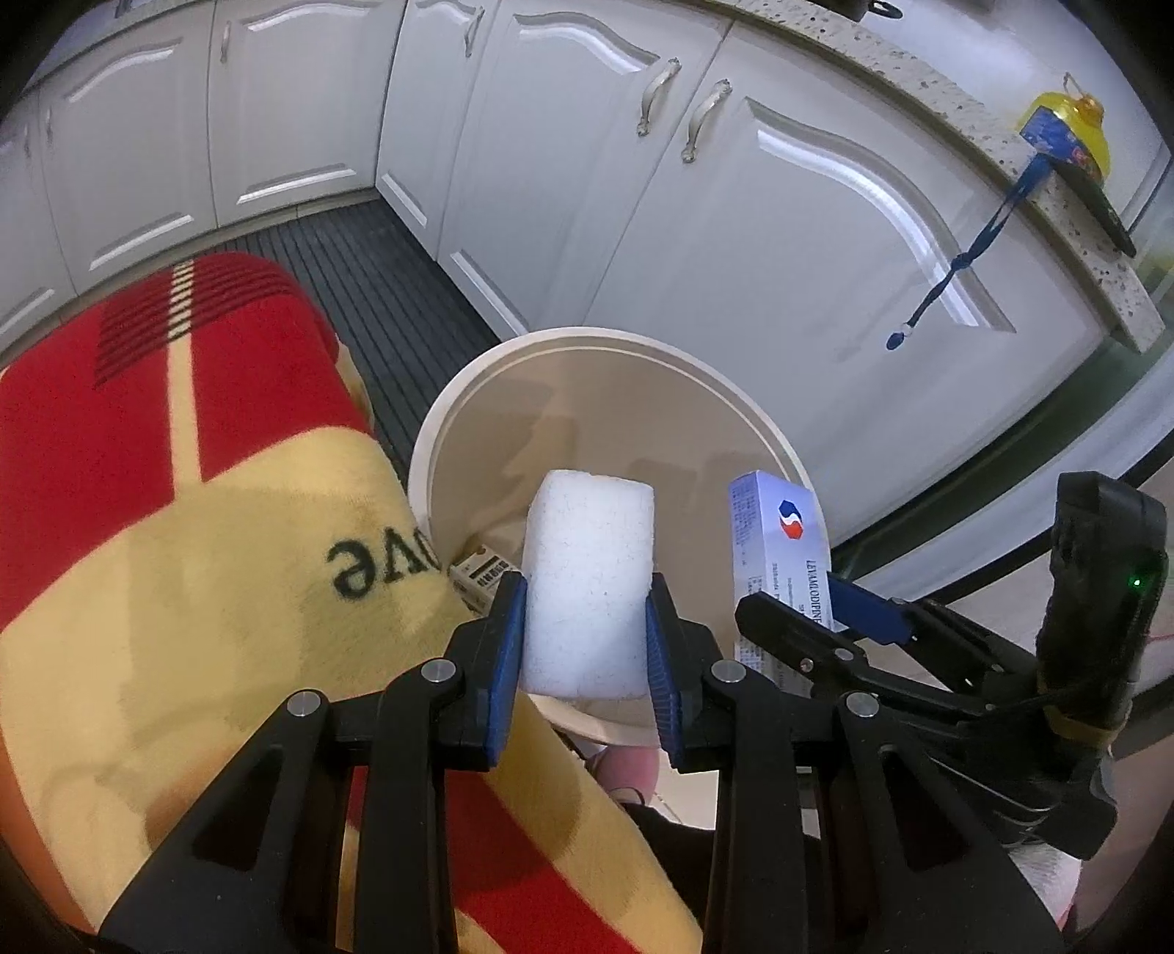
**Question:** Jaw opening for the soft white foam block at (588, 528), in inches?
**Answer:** 1.2

